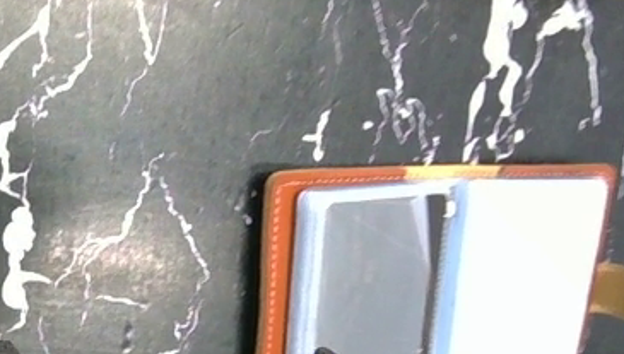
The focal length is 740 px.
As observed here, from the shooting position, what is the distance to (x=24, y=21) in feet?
0.615

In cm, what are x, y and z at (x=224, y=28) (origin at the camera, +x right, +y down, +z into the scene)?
(-2.6, -4.3, 22.2)

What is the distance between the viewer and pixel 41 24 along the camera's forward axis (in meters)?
0.190

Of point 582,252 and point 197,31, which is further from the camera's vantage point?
point 582,252

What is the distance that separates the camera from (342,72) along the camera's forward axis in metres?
0.249

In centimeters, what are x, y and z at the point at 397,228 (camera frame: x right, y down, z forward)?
(2.7, 1.8, 25.5)

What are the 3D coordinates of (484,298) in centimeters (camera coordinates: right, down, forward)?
(6.2, 4.5, 28.5)

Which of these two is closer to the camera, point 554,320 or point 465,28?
point 465,28

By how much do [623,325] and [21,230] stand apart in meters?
0.282

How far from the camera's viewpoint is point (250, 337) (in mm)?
243

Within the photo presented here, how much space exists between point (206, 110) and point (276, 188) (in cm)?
3.2

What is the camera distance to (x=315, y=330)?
0.240 meters

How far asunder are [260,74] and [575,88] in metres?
0.142

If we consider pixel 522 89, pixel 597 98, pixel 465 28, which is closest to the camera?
pixel 465 28

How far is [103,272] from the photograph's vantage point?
20.9 centimetres

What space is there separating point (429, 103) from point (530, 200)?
0.054 m

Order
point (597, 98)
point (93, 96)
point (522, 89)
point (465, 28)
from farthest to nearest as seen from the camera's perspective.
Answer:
point (597, 98), point (522, 89), point (465, 28), point (93, 96)

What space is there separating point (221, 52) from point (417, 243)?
9.5 centimetres

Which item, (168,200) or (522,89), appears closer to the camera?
(168,200)

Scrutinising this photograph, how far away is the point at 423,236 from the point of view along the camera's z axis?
0.263 m

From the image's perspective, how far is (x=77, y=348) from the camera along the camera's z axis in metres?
0.208

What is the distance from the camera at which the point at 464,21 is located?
0.275 m

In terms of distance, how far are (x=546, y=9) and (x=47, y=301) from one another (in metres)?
0.208
